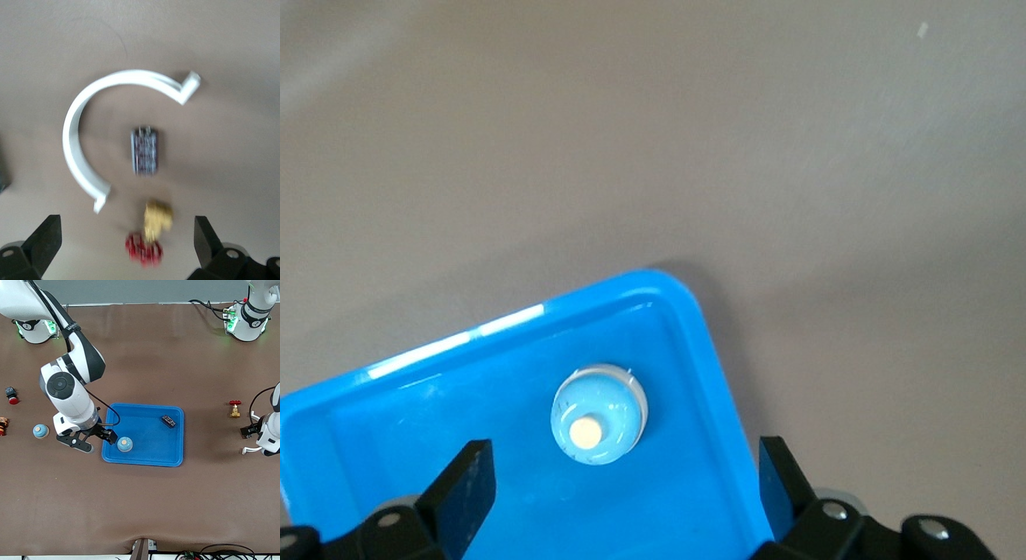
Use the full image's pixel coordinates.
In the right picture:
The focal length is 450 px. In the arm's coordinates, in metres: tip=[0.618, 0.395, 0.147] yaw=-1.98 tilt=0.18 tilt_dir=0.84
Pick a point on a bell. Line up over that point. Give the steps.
Bell: pixel (597, 416)
Where the gripper would land: (674, 356)
Gap right in the picture ≈ -0.044 m
Gap up in the picture ≈ -0.030 m
Picture right, in the arm's axes = (cos(yaw), sin(yaw)) = (cos(-1.98), sin(-1.98)) = (-0.398, -0.917)
Picture up, in the arm's axes = (-sin(yaw), cos(yaw)) = (0.917, -0.398)
Move = gap right × picture right + gap up × picture up = -0.044 × (-0.398, -0.917) + (-0.030) × (0.917, -0.398) = (-0.010, 0.052) m
Goal = tip + move = (0.618, 0.395) + (-0.010, 0.052) = (0.608, 0.447) m
Distance to move = √((-0.010)² + 0.052²) = 0.053 m
Lined up to begin with (within 0.02 m)? 0.053 ≥ 0.02, so no
